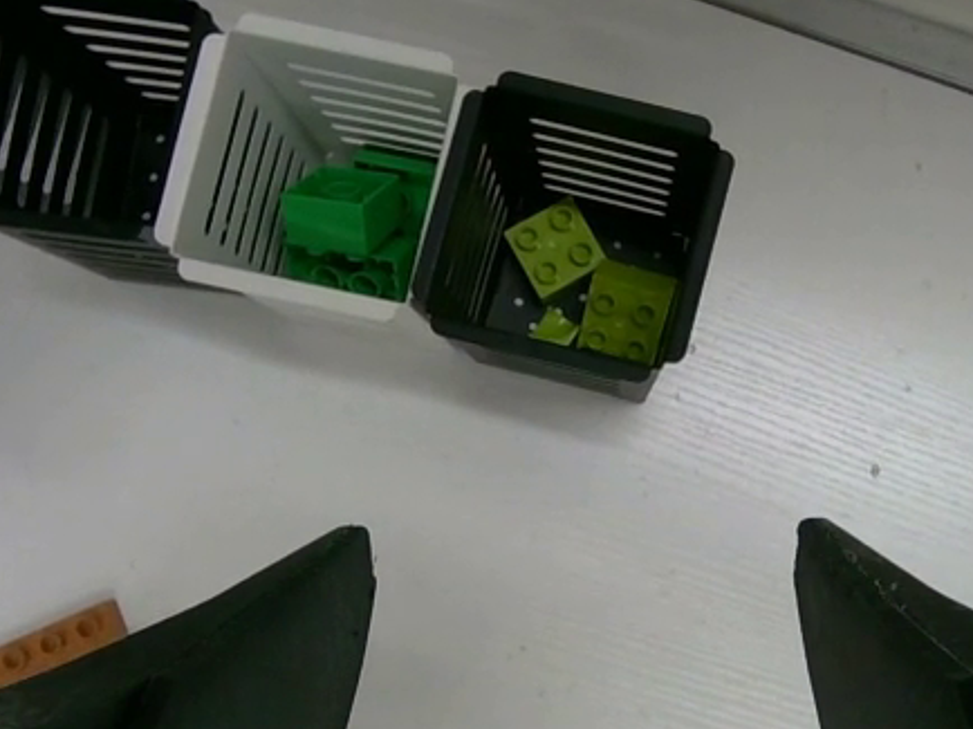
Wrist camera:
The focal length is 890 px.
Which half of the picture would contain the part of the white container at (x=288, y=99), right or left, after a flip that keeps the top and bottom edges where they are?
right
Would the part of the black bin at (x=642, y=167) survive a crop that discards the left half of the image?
yes
